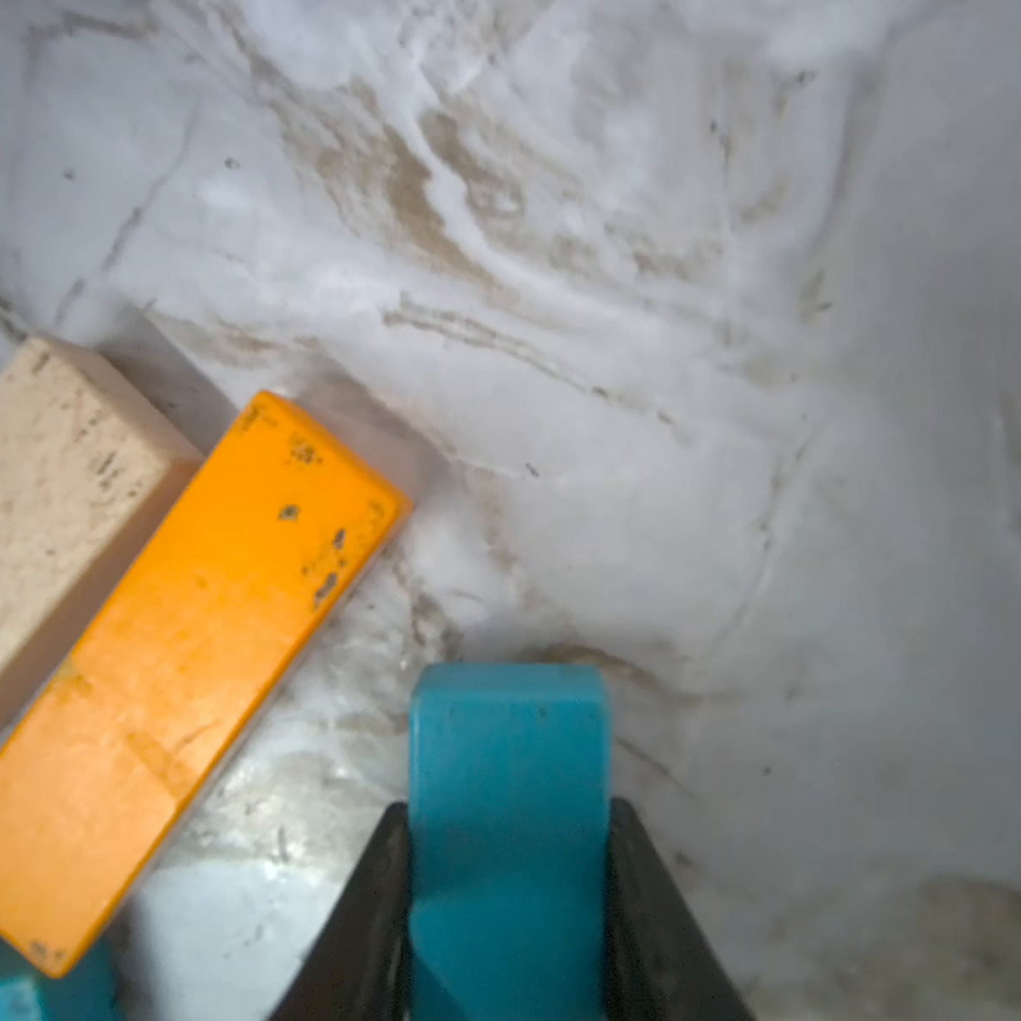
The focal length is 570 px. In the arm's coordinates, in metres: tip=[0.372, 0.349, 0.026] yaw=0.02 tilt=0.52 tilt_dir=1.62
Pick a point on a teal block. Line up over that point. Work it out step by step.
Teal block: pixel (510, 743)
Going straight down, the gripper lands at: (513, 833)
Error right in the image ~ -0.001 m
Error up in the image ~ 0.019 m
Image right, in the arm's axes = (cos(yaw), sin(yaw)) = (cos(0.02), sin(0.02)) = (1.000, 0.020)
Image up, in the arm's axes = (-sin(yaw), cos(yaw)) = (-0.020, 1.000)
Move = error right * image right + error up * image up = -0.001 * (1.000, 0.020) + 0.019 * (-0.020, 1.000) = (-0.001, 0.019) m
New position = tip + move = (0.372, 0.349) + (-0.001, 0.019) = (0.371, 0.368) m
Length of the move = sqrt((-0.001)**2 + 0.019**2) = 0.019 m
Already lined up (within 0.02 m)? 0.019 < 0.02, so yes
